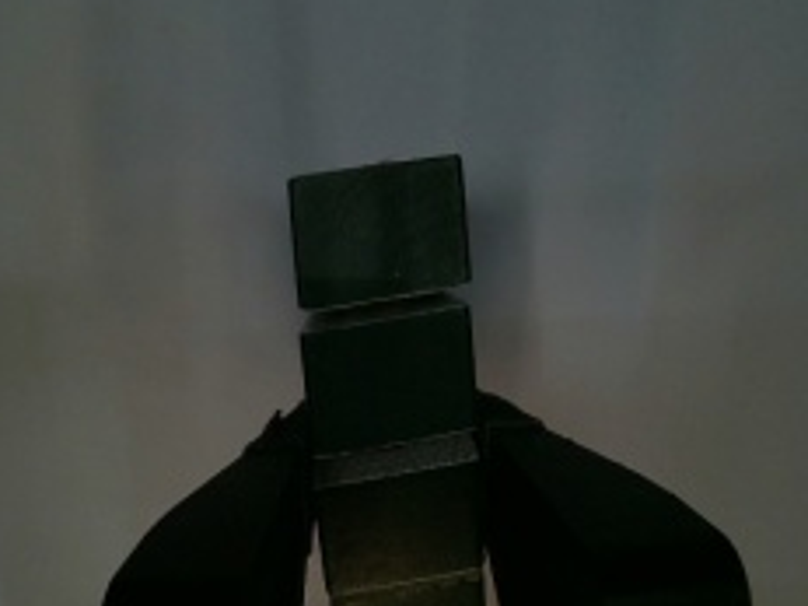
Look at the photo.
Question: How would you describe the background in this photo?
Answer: A plain, dim greyish background

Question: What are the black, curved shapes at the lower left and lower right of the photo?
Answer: They appear to be the two fingers of the gripper.

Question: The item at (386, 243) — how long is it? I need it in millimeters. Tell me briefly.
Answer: Probably 30 mm.

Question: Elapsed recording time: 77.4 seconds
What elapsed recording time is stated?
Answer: 77.4 seconds

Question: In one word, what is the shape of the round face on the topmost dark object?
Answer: Rectangular

